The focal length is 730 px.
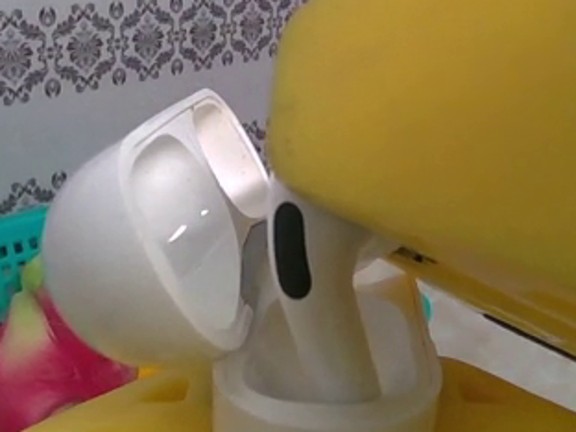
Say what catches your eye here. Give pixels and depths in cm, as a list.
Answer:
- white earbud (296, 287): 6.3 cm
- open charging case (324, 425): 6.1 cm
- lid (146, 240): 5.9 cm

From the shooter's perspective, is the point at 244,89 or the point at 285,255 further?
the point at 244,89

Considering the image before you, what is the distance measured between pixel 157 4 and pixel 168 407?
1.883 feet

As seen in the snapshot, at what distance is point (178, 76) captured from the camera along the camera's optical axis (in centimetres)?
64.7

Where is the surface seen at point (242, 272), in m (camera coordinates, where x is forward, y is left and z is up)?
(0.077, 0.005, -0.006)

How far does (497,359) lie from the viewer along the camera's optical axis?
560 mm

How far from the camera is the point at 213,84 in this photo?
26.71 inches

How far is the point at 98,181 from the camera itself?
0.062m

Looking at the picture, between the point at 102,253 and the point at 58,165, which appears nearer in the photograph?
the point at 102,253

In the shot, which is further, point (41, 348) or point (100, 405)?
point (41, 348)

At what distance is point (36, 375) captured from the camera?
0.371 m

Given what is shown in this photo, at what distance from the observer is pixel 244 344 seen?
70mm

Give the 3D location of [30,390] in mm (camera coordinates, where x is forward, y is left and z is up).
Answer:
(367, 125, -84)

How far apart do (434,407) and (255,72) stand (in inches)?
26.29

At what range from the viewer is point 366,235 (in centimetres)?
5.9

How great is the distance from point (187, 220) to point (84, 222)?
0.036ft

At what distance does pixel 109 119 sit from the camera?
61.2 centimetres
